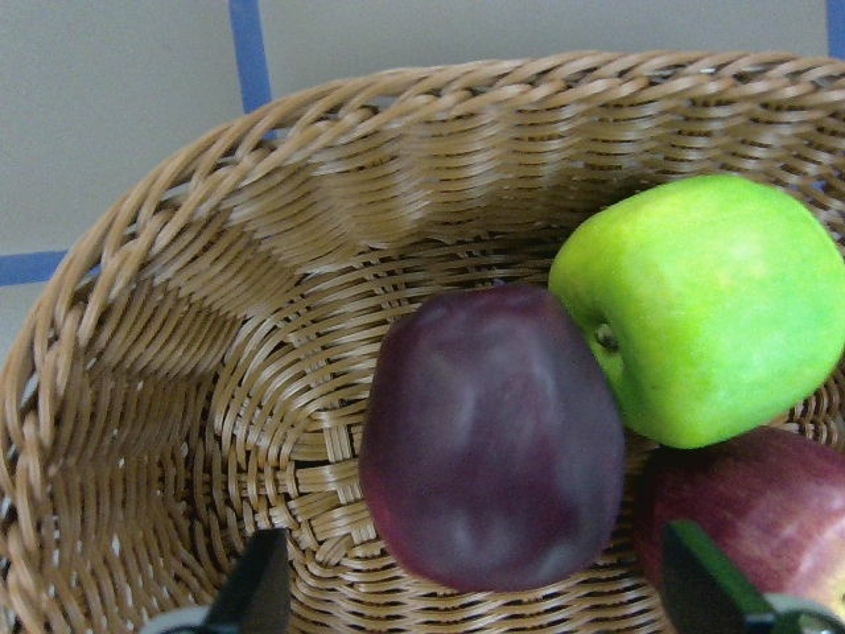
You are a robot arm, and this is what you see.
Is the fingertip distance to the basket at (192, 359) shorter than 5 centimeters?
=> nope
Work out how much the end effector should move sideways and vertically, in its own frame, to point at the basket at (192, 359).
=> left 8.5 centimeters / up 4.0 centimeters
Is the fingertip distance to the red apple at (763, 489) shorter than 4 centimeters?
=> nope
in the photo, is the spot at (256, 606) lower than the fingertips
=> yep
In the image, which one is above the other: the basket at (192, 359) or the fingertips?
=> the basket at (192, 359)
